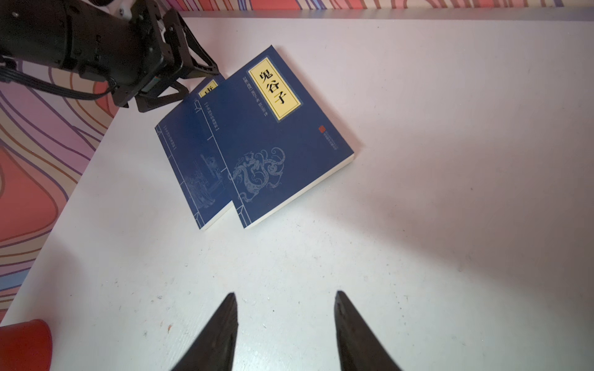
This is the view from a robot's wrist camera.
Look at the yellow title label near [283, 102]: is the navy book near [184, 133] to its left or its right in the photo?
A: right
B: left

B

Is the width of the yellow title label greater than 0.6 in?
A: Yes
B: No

A

